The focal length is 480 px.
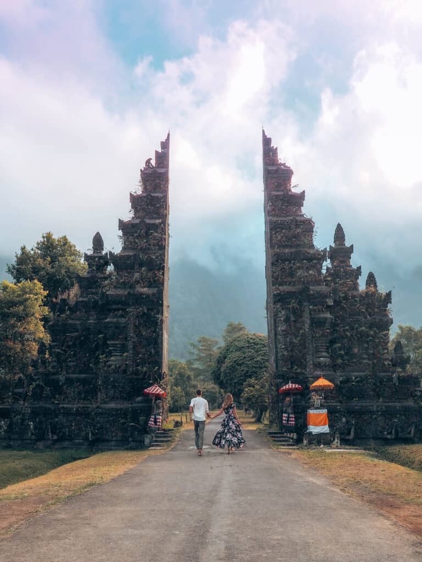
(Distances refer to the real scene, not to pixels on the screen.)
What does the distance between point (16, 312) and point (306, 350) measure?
2015 cm

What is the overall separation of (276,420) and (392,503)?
18.0 metres

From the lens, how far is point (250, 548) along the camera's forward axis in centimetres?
600

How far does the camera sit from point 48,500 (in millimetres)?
9367

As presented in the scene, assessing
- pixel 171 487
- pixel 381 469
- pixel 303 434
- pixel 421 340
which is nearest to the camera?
pixel 171 487

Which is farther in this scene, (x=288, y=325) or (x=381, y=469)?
(x=288, y=325)

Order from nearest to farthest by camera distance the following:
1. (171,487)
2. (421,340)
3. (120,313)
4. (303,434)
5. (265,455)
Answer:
(171,487)
(265,455)
(303,434)
(120,313)
(421,340)

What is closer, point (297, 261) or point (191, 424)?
point (297, 261)

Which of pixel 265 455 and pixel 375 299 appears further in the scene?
pixel 375 299

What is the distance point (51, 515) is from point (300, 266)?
21.8 metres

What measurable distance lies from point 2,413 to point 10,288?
11099mm

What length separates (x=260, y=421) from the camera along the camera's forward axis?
136 ft

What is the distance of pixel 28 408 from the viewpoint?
83.3 feet

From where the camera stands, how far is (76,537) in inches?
254

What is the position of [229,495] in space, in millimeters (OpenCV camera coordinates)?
(363, 4227, 9469)

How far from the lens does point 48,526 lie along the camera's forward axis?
7.07m

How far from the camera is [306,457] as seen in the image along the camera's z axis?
55.0ft

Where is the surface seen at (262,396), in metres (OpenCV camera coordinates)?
(3.88, 8.65, 35.94)

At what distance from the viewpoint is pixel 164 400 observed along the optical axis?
2736 cm

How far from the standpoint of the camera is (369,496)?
991 cm

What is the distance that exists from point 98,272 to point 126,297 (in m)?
9.33

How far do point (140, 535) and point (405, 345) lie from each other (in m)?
68.4

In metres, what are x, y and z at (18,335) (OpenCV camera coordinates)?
(-13.45, 3.79, 33.66)
